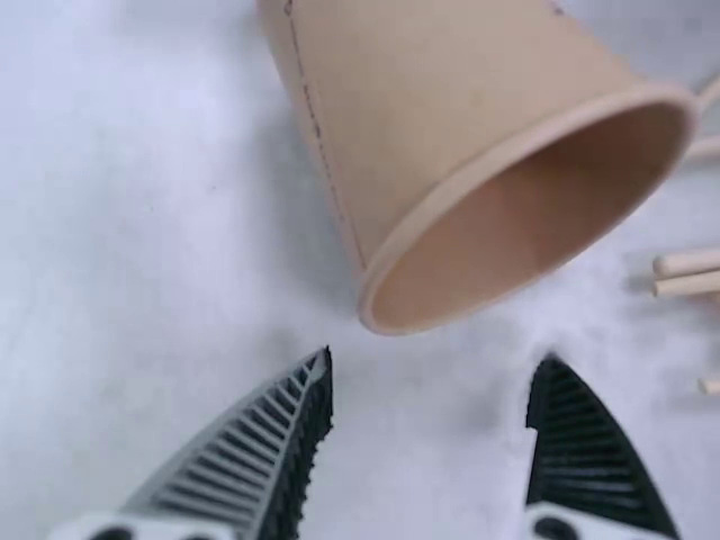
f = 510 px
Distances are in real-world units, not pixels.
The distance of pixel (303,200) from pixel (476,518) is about 10.6 cm.
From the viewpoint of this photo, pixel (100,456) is 16.4 cm away.
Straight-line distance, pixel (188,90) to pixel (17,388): 11.3 cm.
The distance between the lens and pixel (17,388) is 16.9 cm.
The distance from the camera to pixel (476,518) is 14.7 cm.
